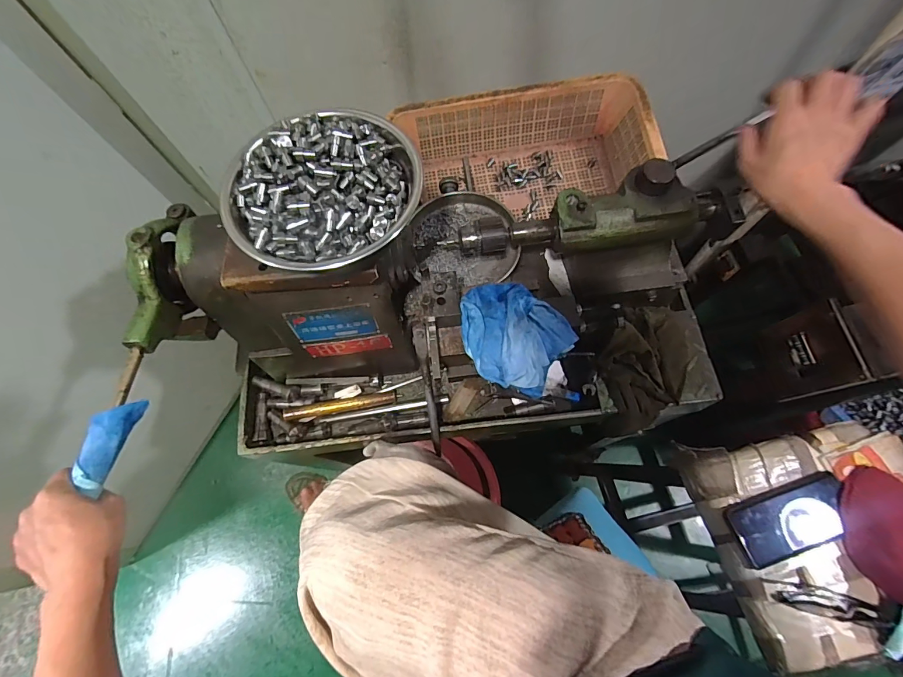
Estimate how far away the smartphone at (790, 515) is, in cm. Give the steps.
Edge pixels: (727, 525), (841, 482)
True size parallel to the image plane ≈ 15.6 cm
Apparent size = √((841 − 727)² + (525 − 482)²) = 122 px
Focal length ≈ 400 px
Depth = focal length × true size / apparent size = 400 × 15.6 / 122 = 51.1 cm
